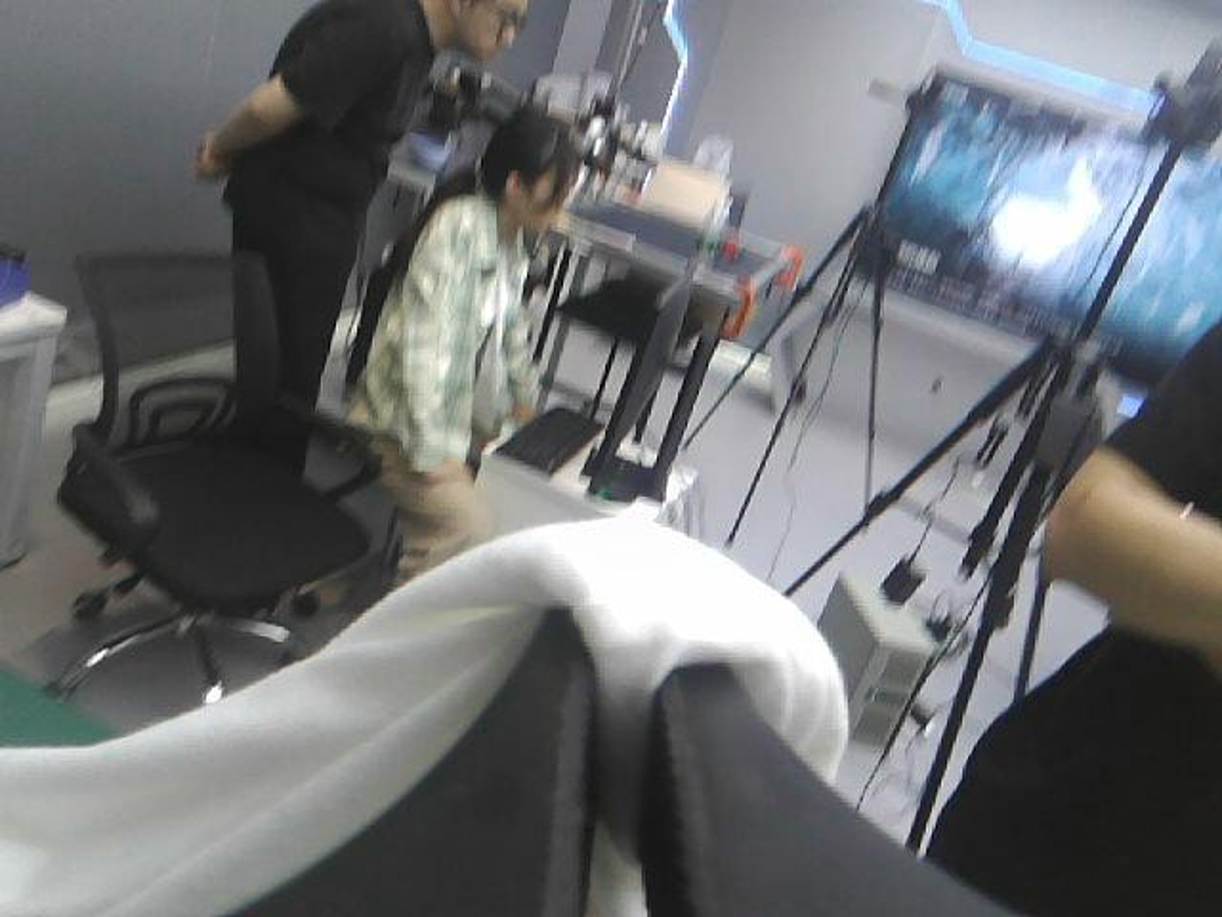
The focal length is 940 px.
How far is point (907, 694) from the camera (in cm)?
259.0
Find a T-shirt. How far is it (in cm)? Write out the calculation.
Location: (354, 58)
Opposite edges: (285, 85), (403, 129)
Apparent span = √((403 − 285)² + (129 − 85)²) = 126 px
Real span ≈ 25.1 cm
Depth = focal length × real span / apparent span = 940 × 25.1 / 126 = 187.3 cm
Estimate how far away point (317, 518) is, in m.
1.86
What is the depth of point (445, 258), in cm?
188.8
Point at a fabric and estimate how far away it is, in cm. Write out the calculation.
Location: (413, 400)
Opposite edges: (421, 468), (499, 234)
Apparent span = √((499 − 421)² + (468 − 234)²) = 247 px
Real span ≈ 52.1 cm
Depth = focal length × real span / apparent span = 940 × 52.1 / 247 = 198.3 cm
